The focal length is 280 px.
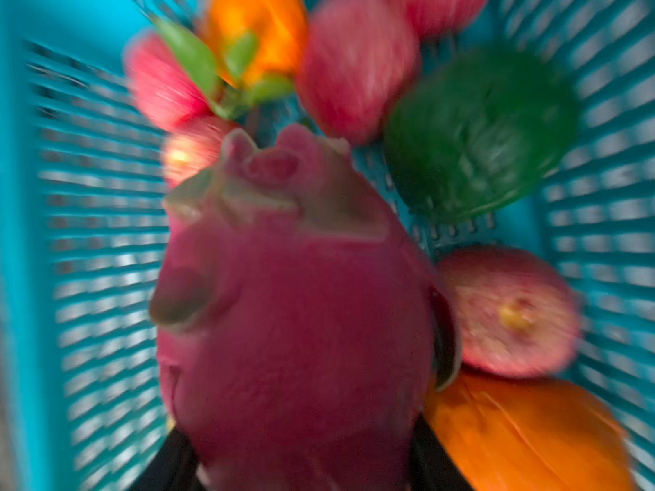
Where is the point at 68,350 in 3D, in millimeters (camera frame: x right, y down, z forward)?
(-128, 49, 122)

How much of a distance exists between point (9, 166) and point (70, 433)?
4.77 inches

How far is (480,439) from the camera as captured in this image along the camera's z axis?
0.369ft

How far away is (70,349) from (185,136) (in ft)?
0.388

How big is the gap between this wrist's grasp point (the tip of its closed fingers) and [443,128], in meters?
0.110

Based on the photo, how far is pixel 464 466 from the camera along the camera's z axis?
2.70 inches

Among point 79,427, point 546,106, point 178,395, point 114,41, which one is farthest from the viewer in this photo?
point 114,41

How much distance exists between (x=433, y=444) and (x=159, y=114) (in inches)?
7.40

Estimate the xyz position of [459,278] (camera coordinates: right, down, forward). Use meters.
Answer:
(0.058, 0.013, 0.132)

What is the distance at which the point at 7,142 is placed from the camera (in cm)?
10.7

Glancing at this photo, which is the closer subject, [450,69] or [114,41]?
[450,69]

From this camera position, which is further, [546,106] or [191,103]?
[191,103]

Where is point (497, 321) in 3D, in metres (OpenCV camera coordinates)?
(0.067, 0.029, 0.121)

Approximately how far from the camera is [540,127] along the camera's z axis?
104 millimetres

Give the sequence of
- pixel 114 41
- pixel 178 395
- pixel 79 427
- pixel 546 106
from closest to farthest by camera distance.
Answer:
pixel 178 395 → pixel 546 106 → pixel 79 427 → pixel 114 41

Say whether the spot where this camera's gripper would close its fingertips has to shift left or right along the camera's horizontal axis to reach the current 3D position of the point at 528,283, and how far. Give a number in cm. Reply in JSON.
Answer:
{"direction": "right", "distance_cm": 9.2}

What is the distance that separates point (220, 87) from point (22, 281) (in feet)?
0.416

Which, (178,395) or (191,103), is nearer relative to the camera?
(178,395)

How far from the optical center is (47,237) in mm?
118

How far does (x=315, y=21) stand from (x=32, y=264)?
6.71 inches

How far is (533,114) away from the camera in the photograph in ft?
0.338

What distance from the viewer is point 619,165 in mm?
123

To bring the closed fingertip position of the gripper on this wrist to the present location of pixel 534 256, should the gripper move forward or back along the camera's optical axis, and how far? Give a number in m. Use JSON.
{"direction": "forward", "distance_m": 0.038}

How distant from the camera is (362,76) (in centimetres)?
12.6

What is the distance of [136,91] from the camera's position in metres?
0.144

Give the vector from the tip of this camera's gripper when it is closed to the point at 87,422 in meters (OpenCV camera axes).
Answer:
(-0.109, 0.036, 0.032)

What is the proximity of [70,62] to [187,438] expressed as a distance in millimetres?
196
